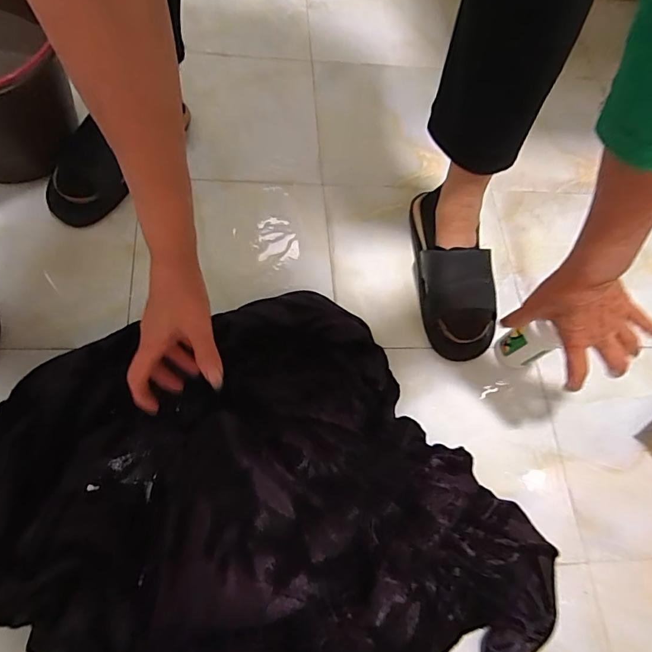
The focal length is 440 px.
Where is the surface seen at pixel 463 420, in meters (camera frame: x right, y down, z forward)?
(0.188, 0.137, 0.631)

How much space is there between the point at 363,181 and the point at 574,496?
22.82 inches

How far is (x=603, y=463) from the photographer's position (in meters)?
0.648

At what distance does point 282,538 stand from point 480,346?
1.375 ft

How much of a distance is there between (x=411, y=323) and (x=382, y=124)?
16.66 inches

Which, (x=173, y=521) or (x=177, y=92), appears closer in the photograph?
(x=177, y=92)

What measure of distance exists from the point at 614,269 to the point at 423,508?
29.9cm

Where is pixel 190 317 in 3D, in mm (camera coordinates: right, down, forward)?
(-126, -6, 391)

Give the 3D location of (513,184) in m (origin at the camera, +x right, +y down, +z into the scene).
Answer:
(0.317, -0.239, 0.824)

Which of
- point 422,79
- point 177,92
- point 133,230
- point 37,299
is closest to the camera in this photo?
point 177,92

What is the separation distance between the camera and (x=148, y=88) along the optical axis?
321mm

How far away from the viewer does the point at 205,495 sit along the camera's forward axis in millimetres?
412

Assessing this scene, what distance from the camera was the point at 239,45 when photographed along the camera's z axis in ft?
2.961

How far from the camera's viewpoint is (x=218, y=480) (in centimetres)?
42.2

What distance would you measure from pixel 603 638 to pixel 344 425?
1.347 ft

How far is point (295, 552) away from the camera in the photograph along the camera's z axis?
0.402 metres

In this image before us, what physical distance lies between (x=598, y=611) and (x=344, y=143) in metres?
0.798

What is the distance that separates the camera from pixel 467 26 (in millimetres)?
519

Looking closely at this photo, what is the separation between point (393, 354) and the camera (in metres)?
0.653

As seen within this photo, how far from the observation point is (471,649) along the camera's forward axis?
49.8cm

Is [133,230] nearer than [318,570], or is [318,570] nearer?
[318,570]

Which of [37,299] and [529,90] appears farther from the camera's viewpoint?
[37,299]

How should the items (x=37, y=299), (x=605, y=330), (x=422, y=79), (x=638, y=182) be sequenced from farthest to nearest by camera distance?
1. (x=422, y=79)
2. (x=37, y=299)
3. (x=605, y=330)
4. (x=638, y=182)
